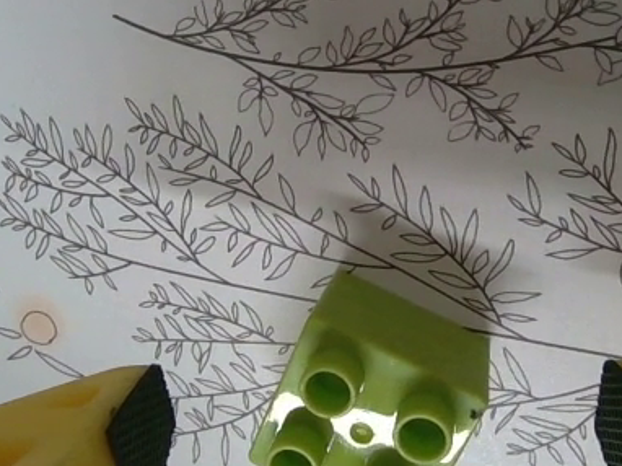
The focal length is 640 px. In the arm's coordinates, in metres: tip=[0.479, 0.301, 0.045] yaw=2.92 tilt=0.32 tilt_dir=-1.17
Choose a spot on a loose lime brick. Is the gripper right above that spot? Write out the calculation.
Loose lime brick: at (370, 419)
Going straight down, the gripper lands at: (392, 369)
Error right in the picture ~ -0.003 m
Error up in the picture ~ -0.009 m
Picture right, in the arm's axes = (cos(yaw), sin(yaw)) = (cos(2.92), sin(2.92)) = (-0.976, 0.220)
Picture up, in the arm's axes = (-sin(yaw), cos(yaw)) = (-0.220, -0.976)
Move = error right * picture right + error up * picture up = -0.003 * (-0.976, 0.220) + (-0.009) * (-0.220, -0.976) = (0.005, 0.008) m
Target = tip + move = (0.479, 0.301) + (0.005, 0.008) = (0.484, 0.309) m
Length of the move = sqrt(0.005**2 + 0.008**2) = 0.009 m
Lined up (within 0.02 m)? 0.009 < 0.02, so yes
